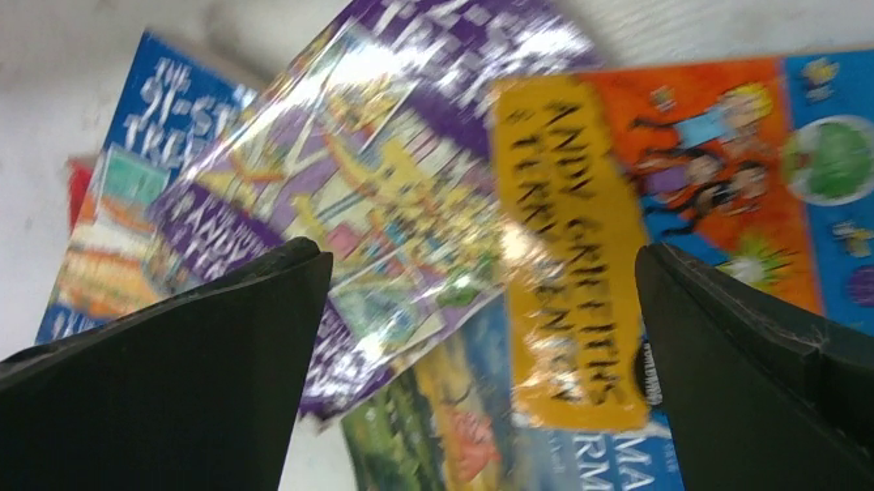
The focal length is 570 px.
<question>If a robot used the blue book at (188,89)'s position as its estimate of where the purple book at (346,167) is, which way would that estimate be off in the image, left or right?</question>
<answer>left</answer>
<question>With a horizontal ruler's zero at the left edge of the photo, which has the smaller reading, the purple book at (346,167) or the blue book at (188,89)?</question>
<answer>the blue book</answer>
